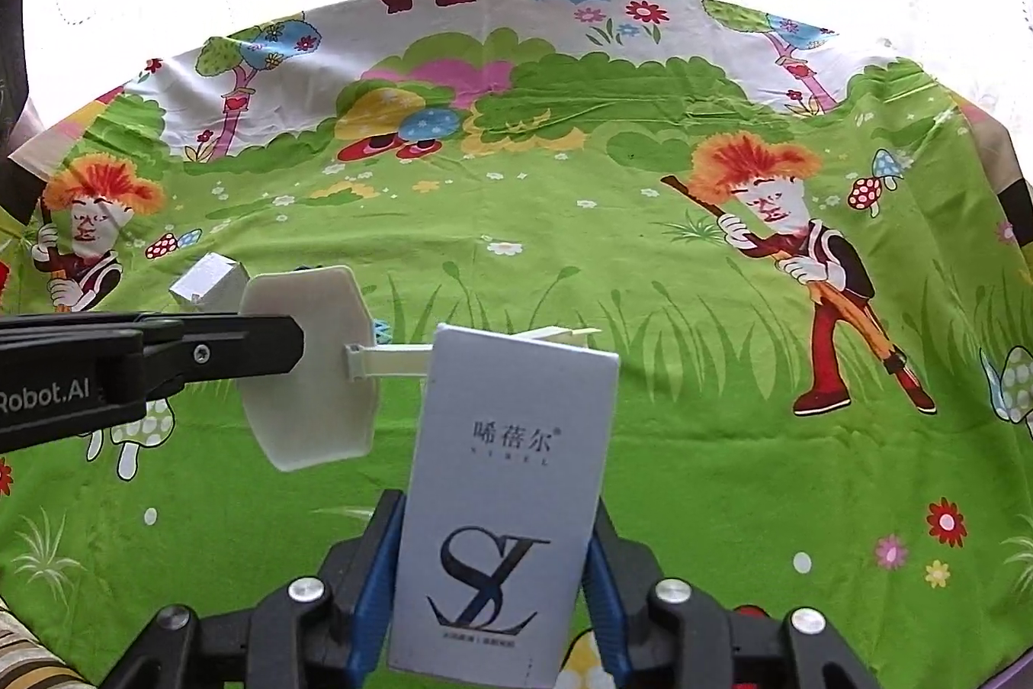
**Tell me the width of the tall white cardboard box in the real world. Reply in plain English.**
The tall white cardboard box: about 4.0 centimetres.

